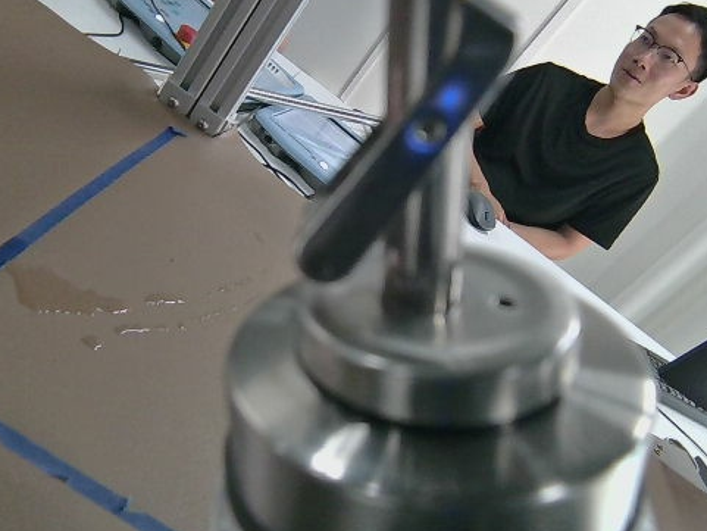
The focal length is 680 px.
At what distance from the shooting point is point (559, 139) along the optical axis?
1724 millimetres

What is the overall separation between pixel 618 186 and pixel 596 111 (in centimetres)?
19.7

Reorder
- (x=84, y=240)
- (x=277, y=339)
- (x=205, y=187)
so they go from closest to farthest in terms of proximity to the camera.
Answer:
(x=277, y=339), (x=84, y=240), (x=205, y=187)

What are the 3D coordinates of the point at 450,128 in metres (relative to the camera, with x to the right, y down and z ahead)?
(0.017, -0.025, 0.122)

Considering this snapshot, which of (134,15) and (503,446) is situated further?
(134,15)

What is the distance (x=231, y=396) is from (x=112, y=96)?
0.51 meters

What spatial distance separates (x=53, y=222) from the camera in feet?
1.39

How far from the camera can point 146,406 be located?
1.207ft

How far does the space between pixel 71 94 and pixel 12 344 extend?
26.9 cm

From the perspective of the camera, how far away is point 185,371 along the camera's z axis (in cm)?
40.5

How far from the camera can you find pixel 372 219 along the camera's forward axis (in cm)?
12.5

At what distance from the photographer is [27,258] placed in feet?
1.28

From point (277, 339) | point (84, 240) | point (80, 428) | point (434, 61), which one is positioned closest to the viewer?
point (434, 61)

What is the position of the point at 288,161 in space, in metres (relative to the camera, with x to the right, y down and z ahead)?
(-0.089, -0.143, 0.929)

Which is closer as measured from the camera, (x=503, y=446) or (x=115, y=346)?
(x=503, y=446)

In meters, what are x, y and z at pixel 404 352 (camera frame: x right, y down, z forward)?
(0.009, 0.016, 0.124)

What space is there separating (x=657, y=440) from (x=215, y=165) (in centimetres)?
66.3

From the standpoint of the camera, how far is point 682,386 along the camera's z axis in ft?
2.73

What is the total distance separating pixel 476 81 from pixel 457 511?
0.240 feet

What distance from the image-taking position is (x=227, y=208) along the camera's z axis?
1.850 ft

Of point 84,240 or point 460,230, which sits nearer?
point 460,230

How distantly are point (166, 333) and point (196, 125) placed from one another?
0.27 meters

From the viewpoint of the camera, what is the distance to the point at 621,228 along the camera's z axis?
5.662 ft
